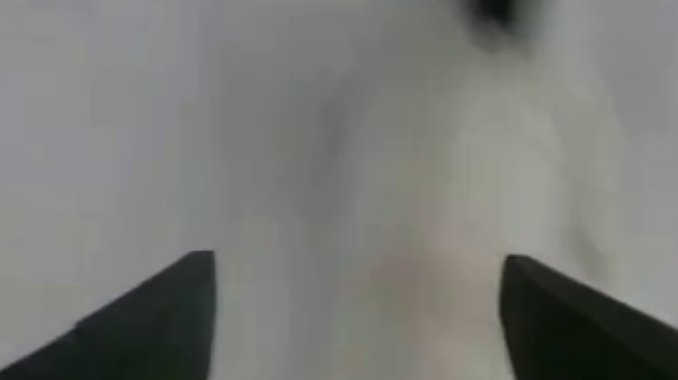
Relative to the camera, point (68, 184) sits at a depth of 22.5 cm.
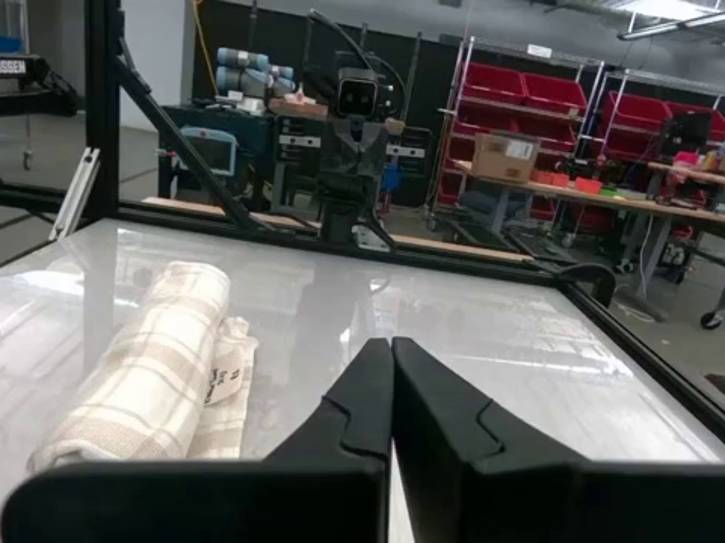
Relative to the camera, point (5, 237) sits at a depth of 251.1 cm.
